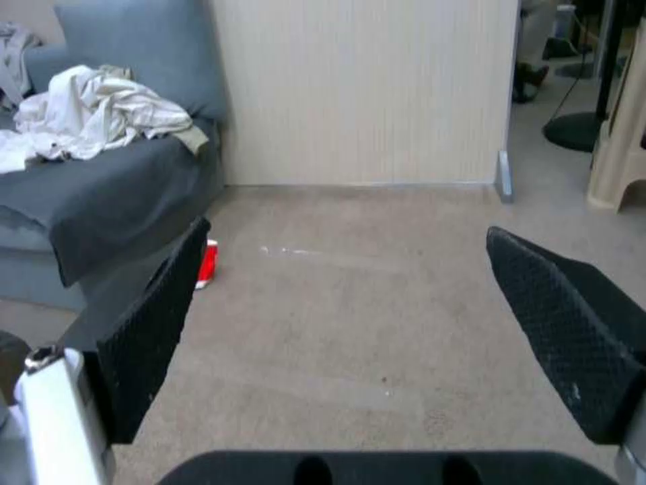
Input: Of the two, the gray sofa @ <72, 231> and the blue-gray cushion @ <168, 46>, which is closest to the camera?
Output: The gray sofa.
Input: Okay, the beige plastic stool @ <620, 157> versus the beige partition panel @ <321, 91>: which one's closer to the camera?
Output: The beige plastic stool.
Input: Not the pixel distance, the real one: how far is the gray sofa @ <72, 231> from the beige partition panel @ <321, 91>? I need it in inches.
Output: Around 35.1 in.
